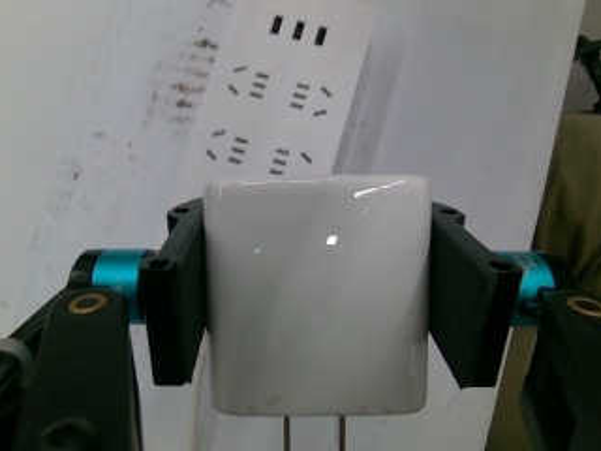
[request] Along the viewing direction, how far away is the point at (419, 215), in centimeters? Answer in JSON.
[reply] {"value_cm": 7.6}
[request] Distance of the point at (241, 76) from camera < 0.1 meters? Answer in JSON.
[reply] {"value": false}
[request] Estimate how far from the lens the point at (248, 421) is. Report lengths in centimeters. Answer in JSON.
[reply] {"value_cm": 24.4}
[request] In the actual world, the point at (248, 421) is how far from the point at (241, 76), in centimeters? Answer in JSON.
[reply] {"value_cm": 20.9}
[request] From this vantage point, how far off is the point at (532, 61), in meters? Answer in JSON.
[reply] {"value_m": 0.280}
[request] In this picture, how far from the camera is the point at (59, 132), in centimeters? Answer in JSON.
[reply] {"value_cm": 26.6}
